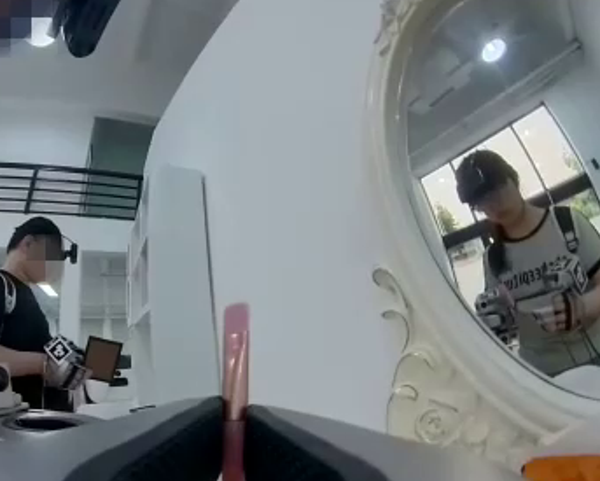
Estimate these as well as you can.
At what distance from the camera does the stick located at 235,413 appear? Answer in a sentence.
The distance between the lens and the stick located at 235,413 is 0.095 m.

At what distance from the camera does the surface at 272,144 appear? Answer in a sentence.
The distance between the lens and the surface at 272,144 is 0.702 m.

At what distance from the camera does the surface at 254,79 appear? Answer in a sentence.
The distance between the lens and the surface at 254,79 is 0.831 m.

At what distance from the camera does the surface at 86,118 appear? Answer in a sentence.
The distance between the lens and the surface at 86,118 is 3.250 m.

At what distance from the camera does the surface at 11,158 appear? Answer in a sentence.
The distance between the lens and the surface at 11,158 is 2.321 m.

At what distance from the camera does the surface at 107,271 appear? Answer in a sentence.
The distance between the lens and the surface at 107,271 is 2.921 m.

